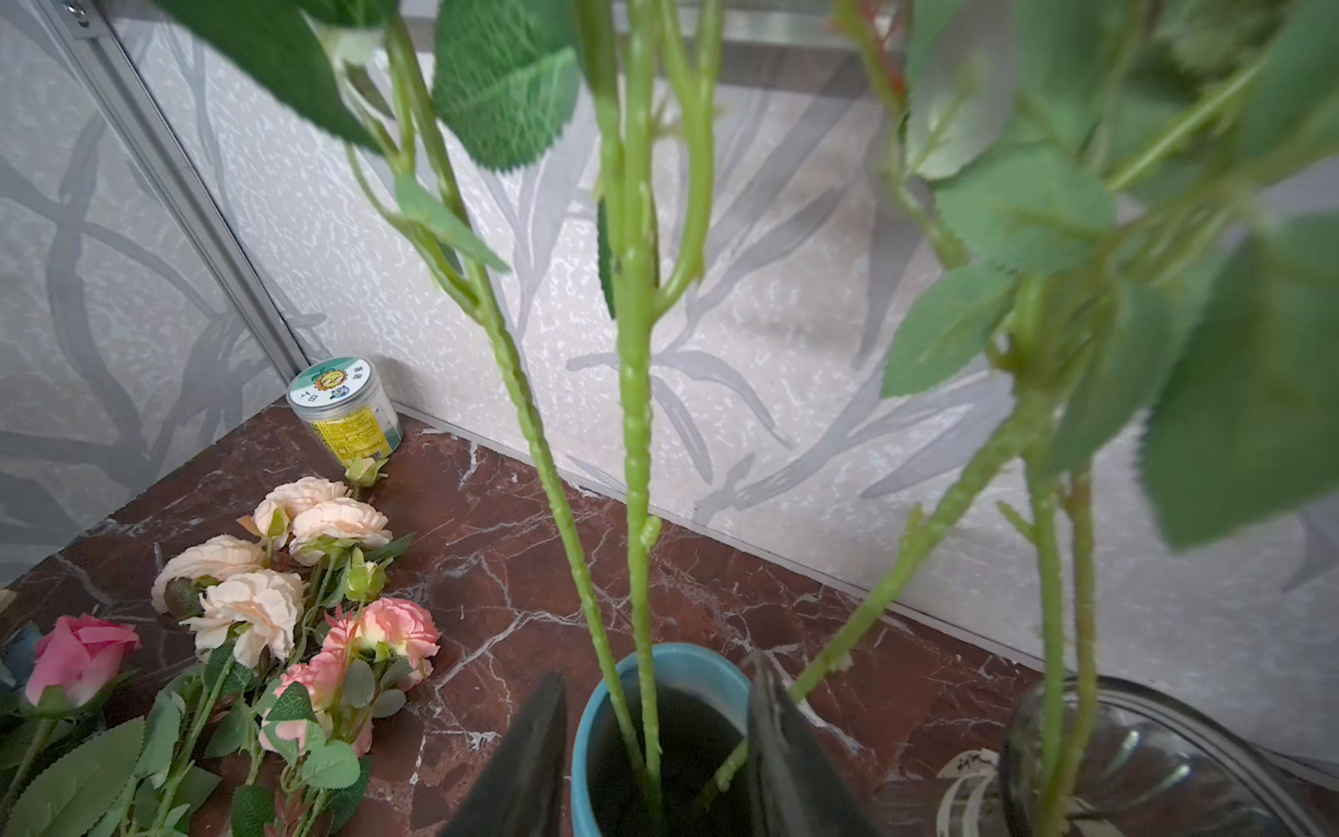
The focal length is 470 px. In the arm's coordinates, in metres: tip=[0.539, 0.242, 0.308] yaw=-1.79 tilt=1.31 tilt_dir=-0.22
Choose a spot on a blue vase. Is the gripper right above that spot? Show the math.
Blue vase: pixel (584, 762)
Spot straight below the gripper: below the picture
Offset right in the picture ≈ -0.025 m
Offset up in the picture ≈ 0.009 m
Picture right, in the arm's axes = (cos(yaw), sin(yaw)) = (cos(-1.79), sin(-1.79)) = (-0.217, -0.976)
Picture up, in the arm's axes = (-sin(yaw), cos(yaw)) = (0.976, -0.217)
Move = offset right * picture right + offset up * picture up = -0.025 * (-0.217, -0.976) + 0.009 * (0.976, -0.217) = (0.014, 0.022) m
Goal = tip + move = (0.539, 0.242) + (0.014, 0.022) = (0.553, 0.264) m
Distance to move = sqrt(0.014^2 + 0.022^2) = 0.026 m
Lined up (within 0.02 m)? 0.026 >= 0.02, so no
